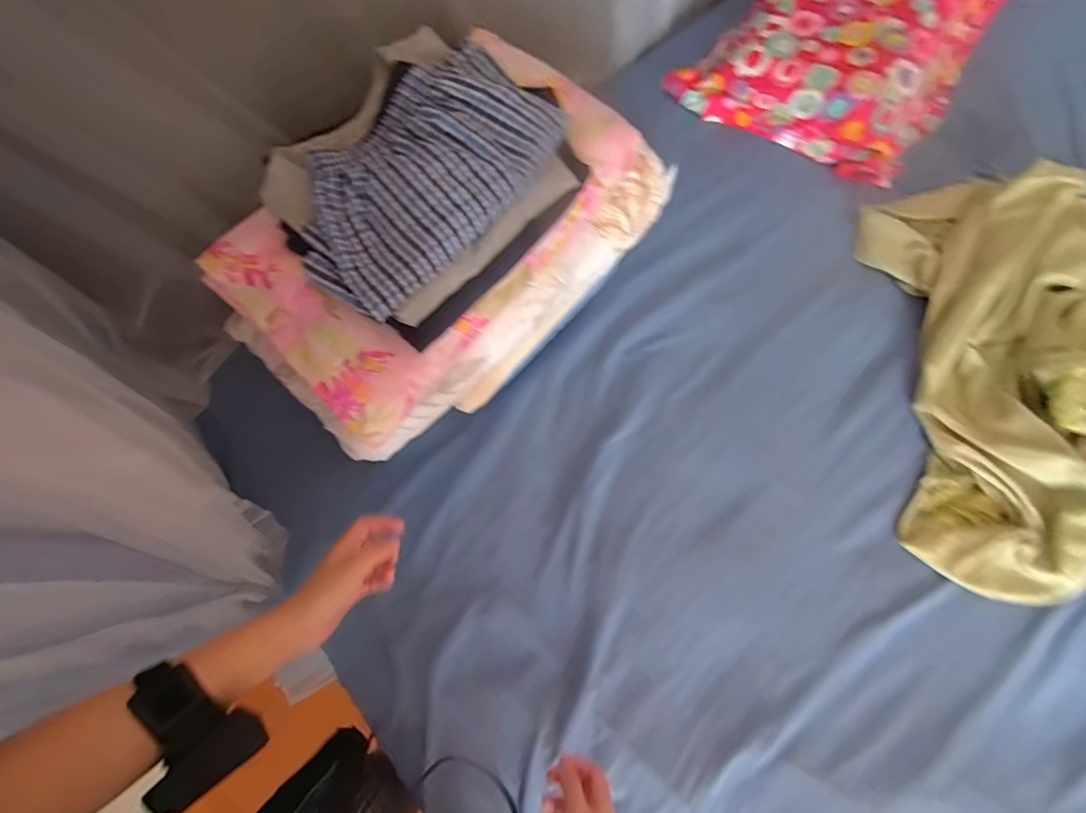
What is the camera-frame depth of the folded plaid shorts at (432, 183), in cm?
46.3
